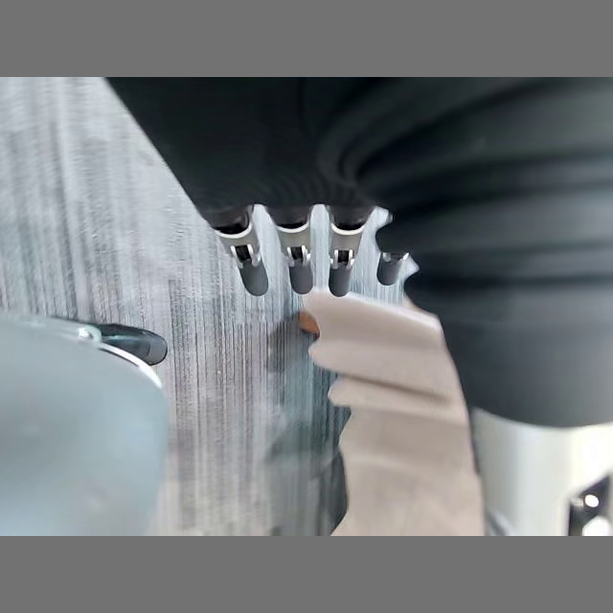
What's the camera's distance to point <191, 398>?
about 57.6 centimetres

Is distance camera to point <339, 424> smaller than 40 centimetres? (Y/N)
N

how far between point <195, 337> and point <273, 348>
about 15.9 centimetres

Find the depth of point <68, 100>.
about 42.3 centimetres

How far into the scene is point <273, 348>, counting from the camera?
about 62.9 centimetres

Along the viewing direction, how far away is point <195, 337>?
about 55.6 centimetres

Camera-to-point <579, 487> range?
about 7.3 centimetres

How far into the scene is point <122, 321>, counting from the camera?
about 49.8 centimetres

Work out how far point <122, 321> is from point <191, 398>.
about 19.4 centimetres

